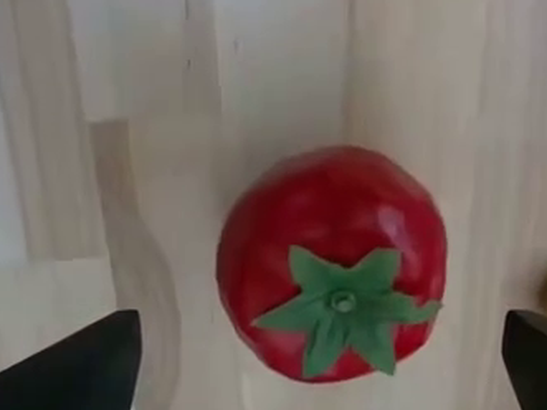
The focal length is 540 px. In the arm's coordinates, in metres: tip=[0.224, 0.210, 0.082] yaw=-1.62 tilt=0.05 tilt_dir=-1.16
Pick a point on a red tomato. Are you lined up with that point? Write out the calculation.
Red tomato: at (334, 285)
Where the gripper would land: (320, 282)
Gap right in the picture ≈ 0.004 m
Gap up in the picture ≈ -0.001 m
Picture right, in the arm's axes = (cos(yaw), sin(yaw)) = (cos(-1.62), sin(-1.62)) = (-0.049, -0.999)
Picture up, in the arm's axes = (-sin(yaw), cos(yaw)) = (0.999, -0.049)
Move = gap right × picture right + gap up × picture up = 0.004 × (-0.049, -0.999) + (-0.001) × (0.999, -0.049) = (-0.001, -0.004) m
Goal = tip + move = (0.224, 0.210) + (-0.001, -0.004) = (0.223, 0.206) m
Length of the move = √((-0.001)² + (-0.004)²) = 0.004 m
Lined up (within 0.02 m)? 0.004 < 0.02, so yes
